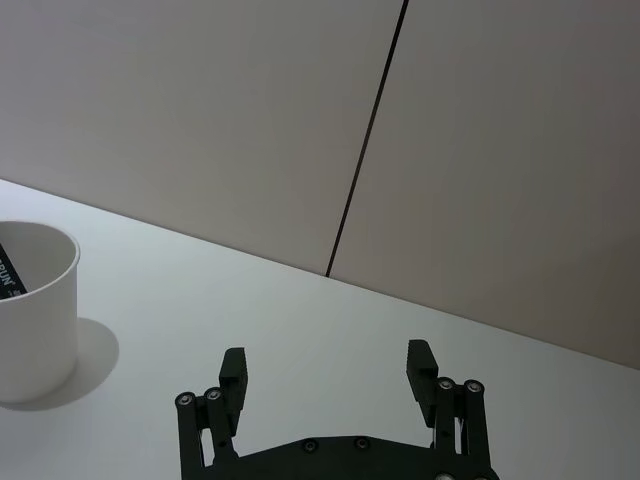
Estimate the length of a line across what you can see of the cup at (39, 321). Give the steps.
Physical span ~ 13.1 cm
Opposite edges: (39, 397), (40, 224)
Apparent span = sqrt((40 - 39)**2 + (397 - 224)**2) = 173 px
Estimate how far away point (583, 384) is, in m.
0.438
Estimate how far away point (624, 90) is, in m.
0.325
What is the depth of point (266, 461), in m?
0.110
